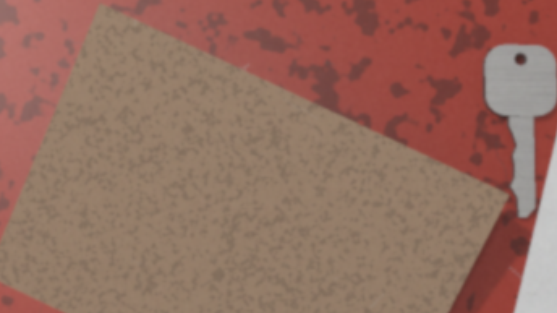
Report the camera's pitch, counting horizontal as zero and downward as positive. around 83 degrees
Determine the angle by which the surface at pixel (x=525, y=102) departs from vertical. around 90 degrees
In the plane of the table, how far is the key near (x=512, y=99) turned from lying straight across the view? around 90 degrees
